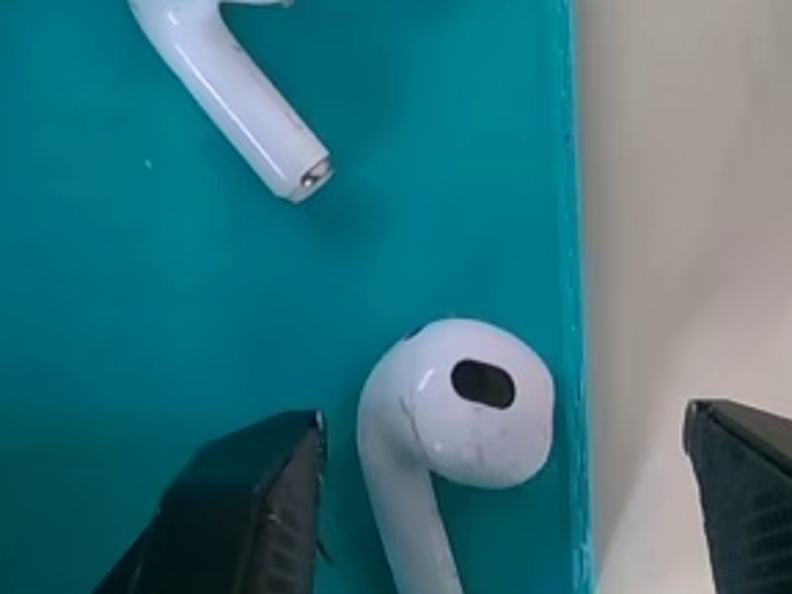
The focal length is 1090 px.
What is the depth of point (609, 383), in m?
0.117
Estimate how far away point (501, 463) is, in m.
0.112
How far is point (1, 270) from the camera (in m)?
0.110
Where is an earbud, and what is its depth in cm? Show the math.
Pixel: (460, 400)
Opposite edges: (386, 548), (504, 334)
Span in pixels = √((504 − 386)² + (548 − 334)²) = 244 px
True span ≈ 2.6 cm
Depth = focal length × true span ÷ span in pixels = 1090 × 2.6 ÷ 244 = 11.6 cm
